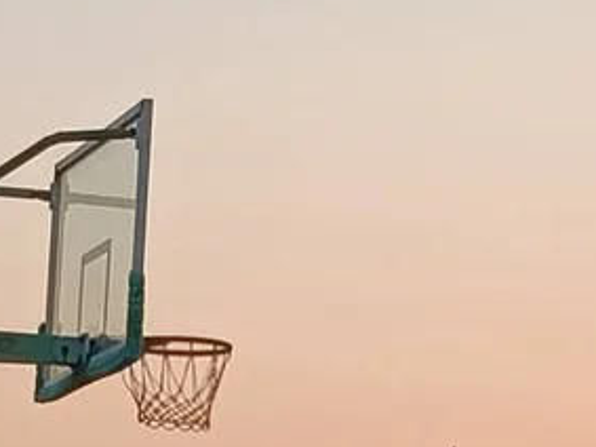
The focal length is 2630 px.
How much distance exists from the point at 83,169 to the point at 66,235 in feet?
1.82

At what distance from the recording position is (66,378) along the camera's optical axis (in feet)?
70.2

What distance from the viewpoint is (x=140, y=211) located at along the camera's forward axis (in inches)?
810

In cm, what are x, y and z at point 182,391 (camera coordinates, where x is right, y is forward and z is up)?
(-101, 2296, -146)

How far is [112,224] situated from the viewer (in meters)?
21.0

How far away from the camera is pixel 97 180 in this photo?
70.3 ft

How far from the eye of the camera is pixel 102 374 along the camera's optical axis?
2085 centimetres

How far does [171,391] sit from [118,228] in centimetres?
249

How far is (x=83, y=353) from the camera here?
21130mm

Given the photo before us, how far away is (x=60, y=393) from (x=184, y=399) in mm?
1770

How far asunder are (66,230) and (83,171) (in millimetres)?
505

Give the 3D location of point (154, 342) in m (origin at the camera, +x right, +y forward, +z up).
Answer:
(-1.21, 22.33, -1.01)

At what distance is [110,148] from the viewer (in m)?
21.3

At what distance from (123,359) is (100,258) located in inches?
37.1

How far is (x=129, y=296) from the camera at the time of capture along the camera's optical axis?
20.4 meters

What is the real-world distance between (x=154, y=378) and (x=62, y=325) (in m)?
1.55

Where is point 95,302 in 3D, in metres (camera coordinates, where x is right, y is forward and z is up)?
(-1.61, 21.01, -0.63)

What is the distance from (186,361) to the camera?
75.2 ft
